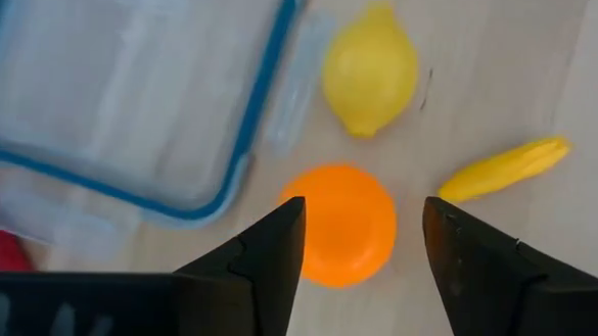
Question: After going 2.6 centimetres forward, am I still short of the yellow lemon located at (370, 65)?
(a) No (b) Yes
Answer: b

